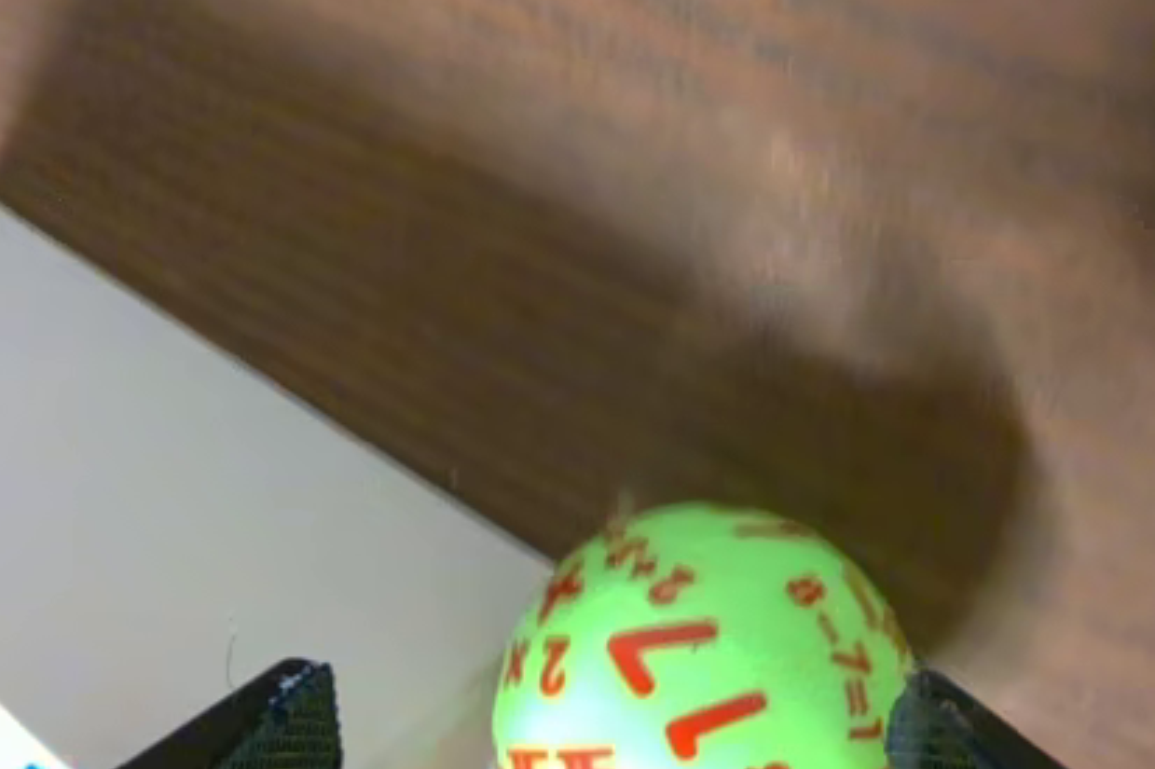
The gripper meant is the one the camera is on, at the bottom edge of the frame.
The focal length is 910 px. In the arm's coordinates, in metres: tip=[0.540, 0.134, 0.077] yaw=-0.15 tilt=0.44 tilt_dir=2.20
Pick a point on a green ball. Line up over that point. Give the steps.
Green ball: pixel (706, 658)
Where the gripper would land: (666, 650)
Error right in the picture ≈ 0.005 m
Error up in the picture ≈ 0.000 m
Picture right, in the arm's axes = (cos(yaw), sin(yaw)) = (cos(-0.15), sin(-0.15)) = (0.989, -0.149)
Picture up, in the arm's axes = (-sin(yaw), cos(yaw)) = (0.149, 0.989)
Move = error right × picture right + error up × picture up = 0.005 × (0.989, -0.149) + 0.000 × (0.149, 0.989) = (0.005, -0.001) m
Goal = tip + move = (0.540, 0.134) + (0.005, -0.001) = (0.545, 0.133) m
Length of the move = √(0.005² + (-0.001)²) = 0.005 m
Lined up to begin with (within 0.02 m)? 0.005 < 0.02, so yes
